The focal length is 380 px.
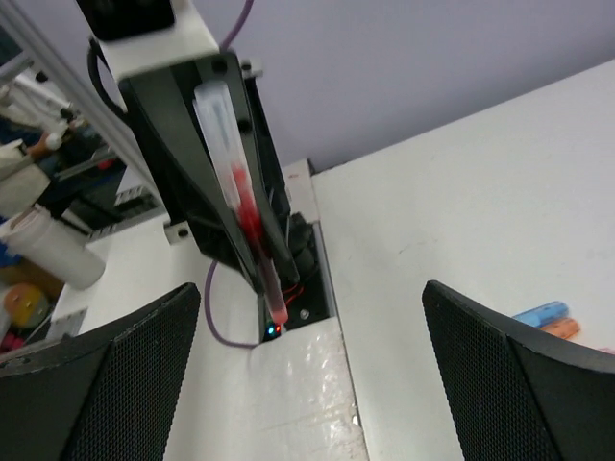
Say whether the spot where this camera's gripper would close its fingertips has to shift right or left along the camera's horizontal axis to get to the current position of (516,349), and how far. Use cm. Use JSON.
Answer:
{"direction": "right", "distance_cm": 4.8}

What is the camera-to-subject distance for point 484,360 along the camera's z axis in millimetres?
98

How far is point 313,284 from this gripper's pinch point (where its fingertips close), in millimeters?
440

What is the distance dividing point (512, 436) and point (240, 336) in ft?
1.747

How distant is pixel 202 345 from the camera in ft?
1.957

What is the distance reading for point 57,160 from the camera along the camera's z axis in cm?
138.5

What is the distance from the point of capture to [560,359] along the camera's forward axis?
78mm

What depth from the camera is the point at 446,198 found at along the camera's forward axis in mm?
617

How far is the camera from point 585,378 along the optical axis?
0.063 m

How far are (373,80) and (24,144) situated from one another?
138.8cm

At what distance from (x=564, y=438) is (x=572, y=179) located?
60.4cm

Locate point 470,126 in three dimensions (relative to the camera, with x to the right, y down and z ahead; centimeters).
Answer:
(29.2, -20.8, 70.8)

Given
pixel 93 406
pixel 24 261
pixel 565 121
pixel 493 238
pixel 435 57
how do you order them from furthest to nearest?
pixel 24 261 → pixel 435 57 → pixel 565 121 → pixel 493 238 → pixel 93 406

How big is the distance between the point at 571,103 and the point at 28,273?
2.538m

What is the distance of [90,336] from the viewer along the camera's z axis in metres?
0.092

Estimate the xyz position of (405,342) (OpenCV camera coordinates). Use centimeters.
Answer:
(11.6, 13.7, 48.8)

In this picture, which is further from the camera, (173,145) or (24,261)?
(24,261)

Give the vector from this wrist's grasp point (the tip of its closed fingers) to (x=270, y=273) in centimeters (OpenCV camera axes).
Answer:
(-1.8, -0.2, 1.8)

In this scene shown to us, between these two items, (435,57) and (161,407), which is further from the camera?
(435,57)

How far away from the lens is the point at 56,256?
735 mm

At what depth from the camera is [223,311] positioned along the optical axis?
2.048 ft

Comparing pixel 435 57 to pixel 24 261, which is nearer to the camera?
pixel 435 57

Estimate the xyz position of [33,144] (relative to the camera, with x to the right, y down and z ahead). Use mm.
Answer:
(-1082, -353, 1432)

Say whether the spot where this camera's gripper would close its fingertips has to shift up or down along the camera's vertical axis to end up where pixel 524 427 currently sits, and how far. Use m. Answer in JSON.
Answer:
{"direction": "down", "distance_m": 0.023}

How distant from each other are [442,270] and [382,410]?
20.8 cm

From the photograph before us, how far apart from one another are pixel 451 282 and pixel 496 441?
45.1cm

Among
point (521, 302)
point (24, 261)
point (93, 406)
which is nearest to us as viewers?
point (93, 406)
